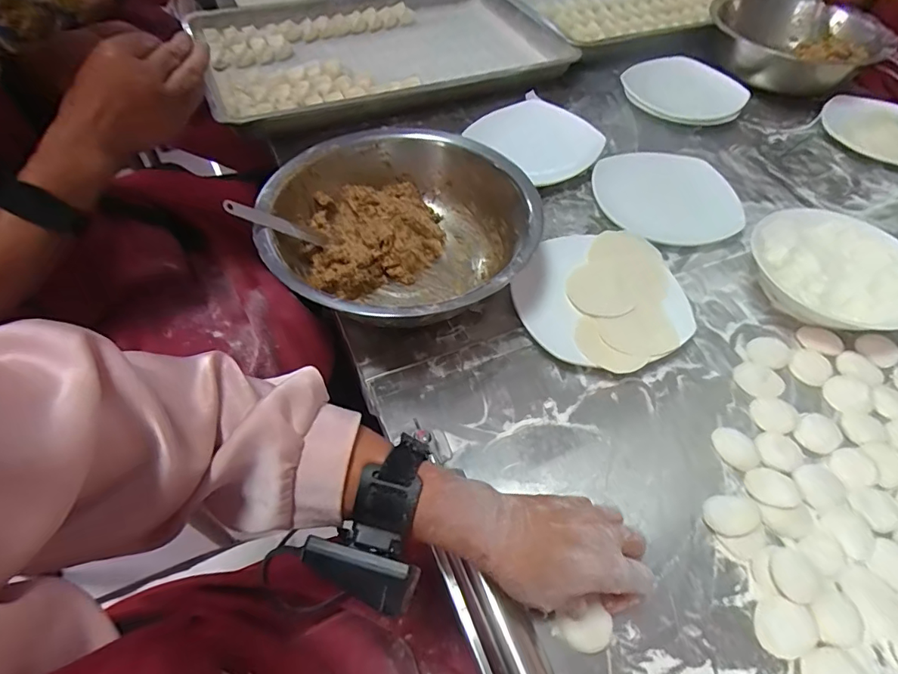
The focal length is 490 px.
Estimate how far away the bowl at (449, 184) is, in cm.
53.3
